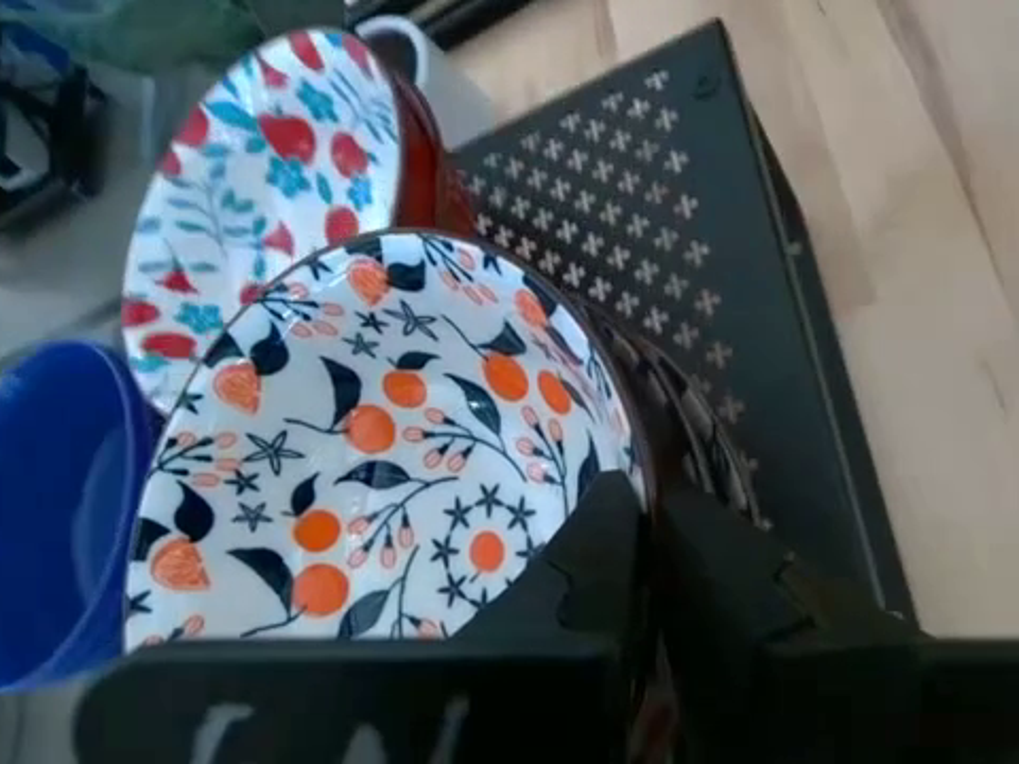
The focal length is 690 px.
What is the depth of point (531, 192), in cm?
22.9
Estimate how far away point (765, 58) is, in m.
0.357
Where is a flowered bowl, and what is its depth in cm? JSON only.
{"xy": [378, 433], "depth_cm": 16.5}
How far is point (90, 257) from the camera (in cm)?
181.9
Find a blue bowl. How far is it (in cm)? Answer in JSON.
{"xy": [18, 529], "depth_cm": 26.7}
